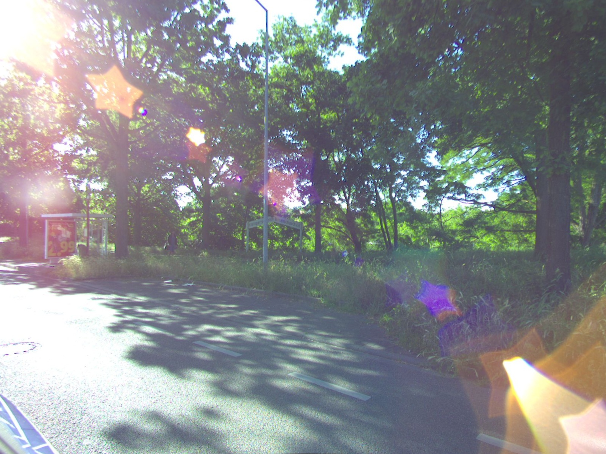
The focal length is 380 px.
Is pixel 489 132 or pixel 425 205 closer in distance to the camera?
pixel 489 132

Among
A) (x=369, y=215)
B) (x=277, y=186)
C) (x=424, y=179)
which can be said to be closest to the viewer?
(x=277, y=186)

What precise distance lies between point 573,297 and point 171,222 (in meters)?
31.8

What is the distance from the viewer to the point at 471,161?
94.0 ft

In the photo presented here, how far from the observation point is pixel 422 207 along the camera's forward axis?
79.3 ft

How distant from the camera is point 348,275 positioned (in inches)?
338

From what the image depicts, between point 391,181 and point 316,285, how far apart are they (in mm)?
8394

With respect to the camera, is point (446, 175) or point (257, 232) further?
point (257, 232)

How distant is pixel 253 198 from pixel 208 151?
4.64 metres

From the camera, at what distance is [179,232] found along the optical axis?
115 feet

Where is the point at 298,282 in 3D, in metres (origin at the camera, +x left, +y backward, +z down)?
(0.11, -9.09, 1.28)

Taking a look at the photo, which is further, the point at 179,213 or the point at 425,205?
the point at 179,213

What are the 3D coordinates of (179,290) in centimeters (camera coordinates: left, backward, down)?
(339, -1050, 170)

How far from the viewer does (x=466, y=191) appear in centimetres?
2183

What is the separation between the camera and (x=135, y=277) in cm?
1303

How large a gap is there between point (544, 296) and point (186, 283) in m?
9.44

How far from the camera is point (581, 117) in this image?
4.81 meters

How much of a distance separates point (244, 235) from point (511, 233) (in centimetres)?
1932

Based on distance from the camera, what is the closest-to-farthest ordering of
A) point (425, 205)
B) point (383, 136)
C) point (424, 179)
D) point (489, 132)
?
point (383, 136), point (489, 132), point (424, 179), point (425, 205)

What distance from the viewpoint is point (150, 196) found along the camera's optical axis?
3255 centimetres

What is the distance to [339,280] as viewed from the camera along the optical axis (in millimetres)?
7992

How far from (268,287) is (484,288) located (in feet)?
17.8

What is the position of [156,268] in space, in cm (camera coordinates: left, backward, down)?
(514, -1342, 140)
